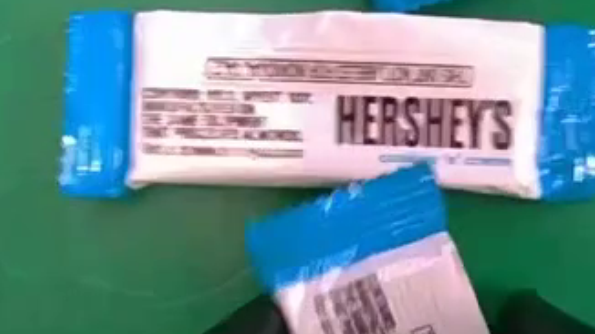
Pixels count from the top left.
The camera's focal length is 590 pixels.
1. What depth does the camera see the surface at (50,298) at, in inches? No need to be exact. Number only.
4
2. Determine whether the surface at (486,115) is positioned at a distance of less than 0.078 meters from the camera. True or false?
False
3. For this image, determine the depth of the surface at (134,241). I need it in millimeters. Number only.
108
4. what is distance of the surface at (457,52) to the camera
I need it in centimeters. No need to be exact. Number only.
10
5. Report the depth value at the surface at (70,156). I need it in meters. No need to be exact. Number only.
0.10
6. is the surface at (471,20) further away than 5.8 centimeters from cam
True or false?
True
